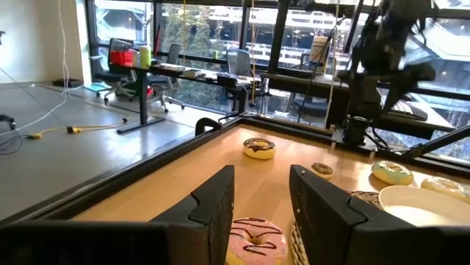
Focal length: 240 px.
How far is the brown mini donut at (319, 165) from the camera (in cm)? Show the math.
Physical size: about 4.9 cm
Edges: (311, 166), (332, 174)
Size in pixels = sqrt((332 - 311)^2 + (174 - 166)^2) = 22 px
Distance from the camera = focal length * physical size / size in pixels = 240 * 4.9 / 22 = 53.5 cm
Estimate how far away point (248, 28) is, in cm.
311.7
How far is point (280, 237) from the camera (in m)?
0.299
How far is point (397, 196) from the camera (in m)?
0.439
